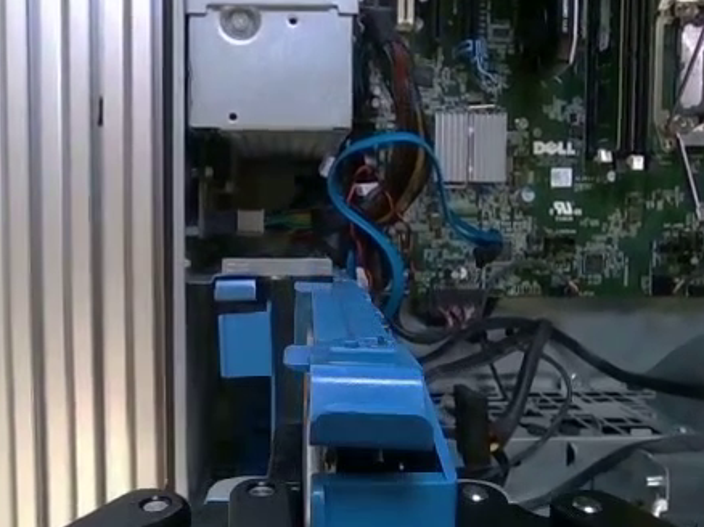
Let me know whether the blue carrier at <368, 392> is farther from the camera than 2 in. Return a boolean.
true
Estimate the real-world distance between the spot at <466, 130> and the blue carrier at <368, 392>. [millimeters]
They're about 312 mm apart.
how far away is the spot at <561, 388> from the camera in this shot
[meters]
That's 0.424 m.
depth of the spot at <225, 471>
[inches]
Close to 12.8 in.
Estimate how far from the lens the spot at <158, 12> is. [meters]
Approximately 0.389 m.
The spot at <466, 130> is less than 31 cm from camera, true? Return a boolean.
false
